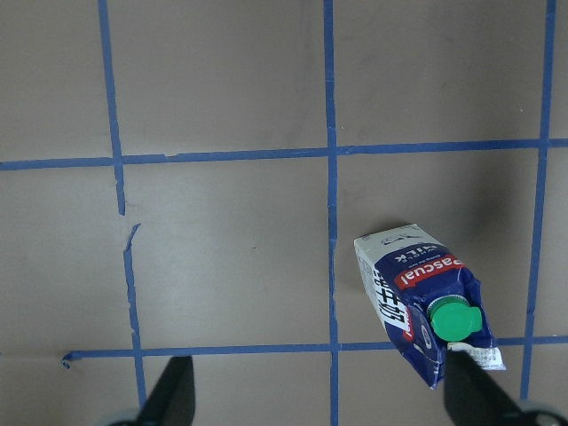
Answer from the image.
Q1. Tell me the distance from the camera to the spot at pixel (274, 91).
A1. 454 millimeters

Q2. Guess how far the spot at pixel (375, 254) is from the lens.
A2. 398 millimeters

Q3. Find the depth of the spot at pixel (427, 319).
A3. 306 millimeters

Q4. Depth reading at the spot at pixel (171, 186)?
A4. 475 millimeters

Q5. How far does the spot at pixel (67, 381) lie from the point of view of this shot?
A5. 522 millimeters

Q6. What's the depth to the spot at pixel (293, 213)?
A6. 479 millimeters

